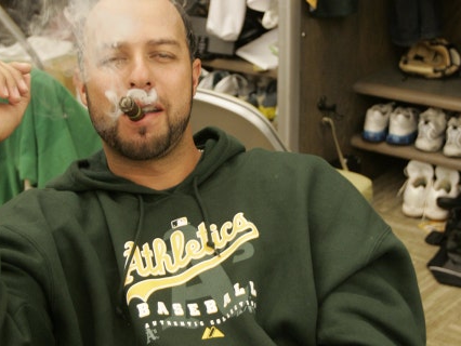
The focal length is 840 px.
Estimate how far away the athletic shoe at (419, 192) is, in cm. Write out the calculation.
Edge pixels: (420, 161), (412, 217)
Real size across the view ≈ 22.1 cm
Size in the image = √((420 − 412)² + (217 − 161)²) = 57 px
Distance from the camera = focal length × real size ÷ size in the image = 840 × 22.1 ÷ 57 = 325.7 cm
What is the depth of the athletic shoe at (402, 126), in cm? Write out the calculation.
Edge pixels: (402, 106), (402, 145)
Real size across the view ≈ 15.4 cm
Size in the image = 145 − 106 = 39 px
Distance from the camera = focal length × real size ÷ size in the image = 840 × 15.4 ÷ 39 = 331.7 cm
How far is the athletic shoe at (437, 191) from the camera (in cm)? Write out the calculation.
Edge pixels: (450, 169), (434, 220)
Real size across the view ≈ 20.8 cm
Size in the image = √((450 − 434)² + (220 − 169)²) = 53 px
Distance from the camera = focal length × real size ÷ size in the image = 840 × 20.8 ÷ 53 = 329.7 cm
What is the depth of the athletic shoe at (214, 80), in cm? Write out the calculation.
Edge pixels: (198, 86), (229, 73)
Real size across the view ≈ 14.3 cm
Size in the image = √((229 − 198)² + (86 − 73)²) = 34 px
Distance from the camera = focal length × real size ÷ size in the image = 840 × 14.3 ÷ 34 = 353.3 cm
